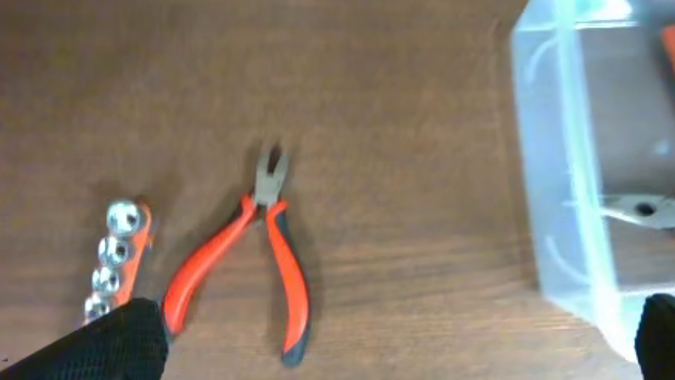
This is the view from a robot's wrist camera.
To be level with the red-handled pliers located at (264, 200), the gripper must still advance 152 millimeters.
The red-handled pliers located at (264, 200) is positioned to the gripper's left.
